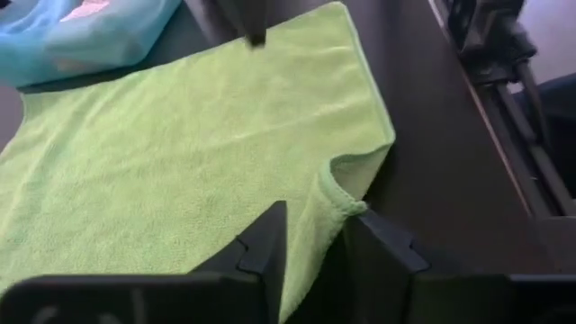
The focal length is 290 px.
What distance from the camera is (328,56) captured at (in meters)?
0.259

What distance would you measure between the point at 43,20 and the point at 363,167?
49.0cm

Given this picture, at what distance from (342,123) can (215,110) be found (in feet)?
0.383

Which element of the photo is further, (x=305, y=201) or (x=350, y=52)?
(x=350, y=52)

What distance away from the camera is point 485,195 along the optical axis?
0.156 m

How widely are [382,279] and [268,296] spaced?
0.029 meters

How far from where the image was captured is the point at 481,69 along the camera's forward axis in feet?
0.665

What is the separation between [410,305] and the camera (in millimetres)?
60

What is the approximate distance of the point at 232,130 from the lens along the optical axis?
23.9 cm

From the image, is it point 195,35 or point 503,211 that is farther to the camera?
point 195,35

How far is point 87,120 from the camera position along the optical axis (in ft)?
1.017

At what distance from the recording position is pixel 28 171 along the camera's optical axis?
0.284m

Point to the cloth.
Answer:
[320, 224]

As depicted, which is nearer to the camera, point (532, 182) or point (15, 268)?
point (532, 182)

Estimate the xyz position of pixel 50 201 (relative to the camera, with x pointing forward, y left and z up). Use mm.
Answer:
(250, 208, -32)

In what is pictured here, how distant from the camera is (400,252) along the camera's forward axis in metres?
0.066

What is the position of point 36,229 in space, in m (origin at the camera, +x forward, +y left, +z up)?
(0.235, 0.207, -0.053)

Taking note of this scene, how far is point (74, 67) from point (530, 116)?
472 millimetres
